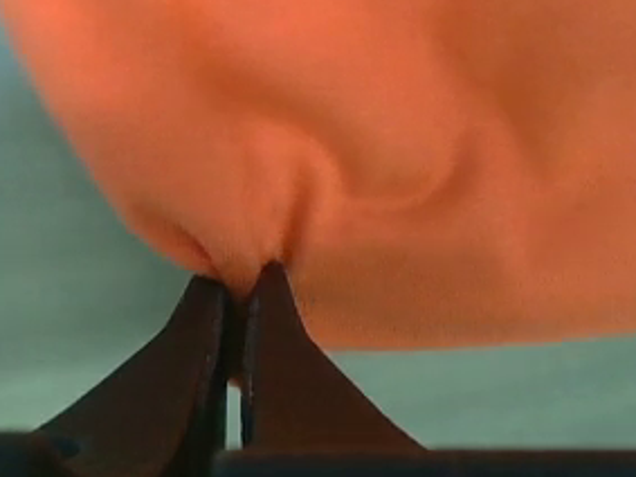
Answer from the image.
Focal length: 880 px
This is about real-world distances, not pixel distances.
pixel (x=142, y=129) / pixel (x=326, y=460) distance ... 11 cm
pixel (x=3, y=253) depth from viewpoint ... 15 cm
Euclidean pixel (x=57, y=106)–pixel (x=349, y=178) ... 5 cm
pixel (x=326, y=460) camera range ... 3 cm
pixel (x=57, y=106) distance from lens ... 13 cm
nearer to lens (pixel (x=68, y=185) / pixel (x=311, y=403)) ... Pixel (x=311, y=403)
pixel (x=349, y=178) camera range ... 14 cm
